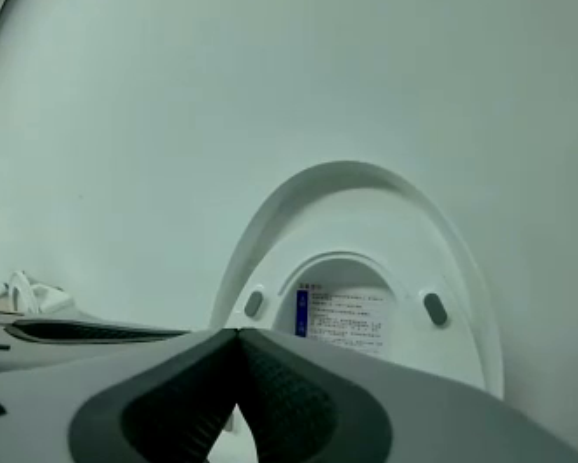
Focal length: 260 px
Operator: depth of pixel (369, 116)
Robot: 0.380 m
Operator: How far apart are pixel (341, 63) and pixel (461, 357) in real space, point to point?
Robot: 0.469 m
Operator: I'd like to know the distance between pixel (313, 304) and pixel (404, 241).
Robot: 0.164 m
